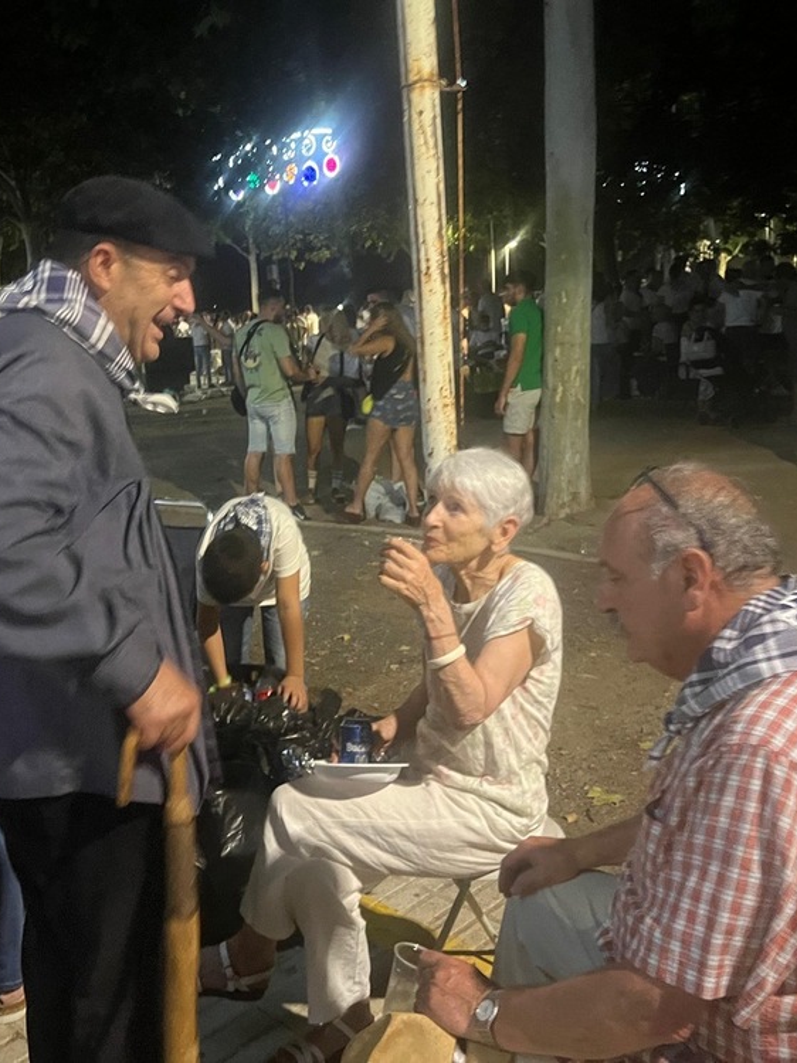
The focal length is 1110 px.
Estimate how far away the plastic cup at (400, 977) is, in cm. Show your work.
Edges: (409, 941), (398, 1013)
Actual span ≈ 13.1 cm
Span in the image = √((409 − 398)² + (1013 − 941)²) = 73 px
Depth = focal length × actual span / span in the image = 1110 × 13.1 / 73 = 199.2 cm
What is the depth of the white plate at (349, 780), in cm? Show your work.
Edges: (294, 778), (396, 781)
Actual span ≈ 24.0 cm
Span in the image = √((396 − 294)² + (781 − 778)²) = 102 px
Depth = focal length × actual span / span in the image = 1110 × 24.0 / 102 = 261.2 cm
